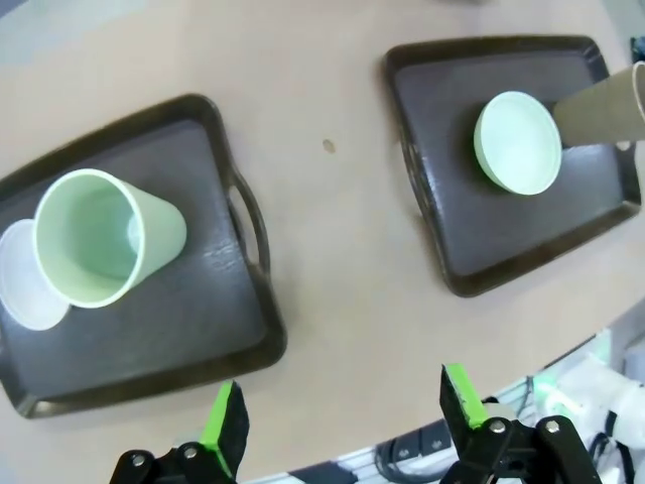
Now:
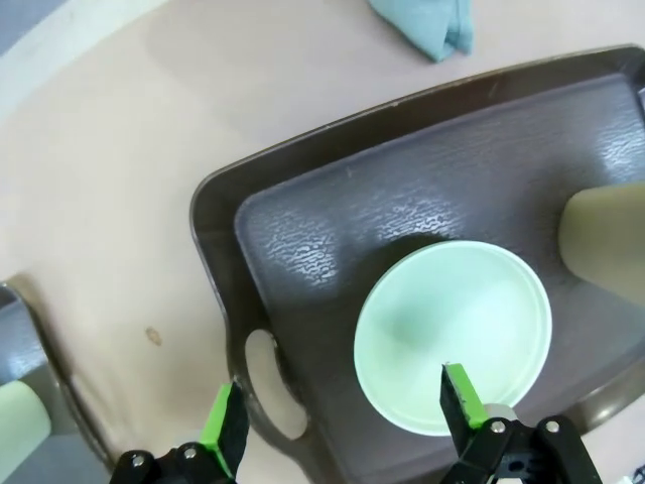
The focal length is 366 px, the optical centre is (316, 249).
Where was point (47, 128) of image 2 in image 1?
[255, 19]
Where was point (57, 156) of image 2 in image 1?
[264, 36]
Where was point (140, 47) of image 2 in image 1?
out of view
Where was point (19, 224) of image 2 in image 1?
[223, 70]
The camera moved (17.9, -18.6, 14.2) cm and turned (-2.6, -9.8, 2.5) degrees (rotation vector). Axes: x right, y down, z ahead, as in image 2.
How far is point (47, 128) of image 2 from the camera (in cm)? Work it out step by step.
Same point in image 1: (255, 19)
Lens distortion: too large to triangulate
Depth by eye ≈ 20.9 cm
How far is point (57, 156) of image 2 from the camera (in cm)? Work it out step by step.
Same point in image 1: (264, 36)
Lens distortion: too large to triangulate
Depth by eye ≈ 21.2 cm
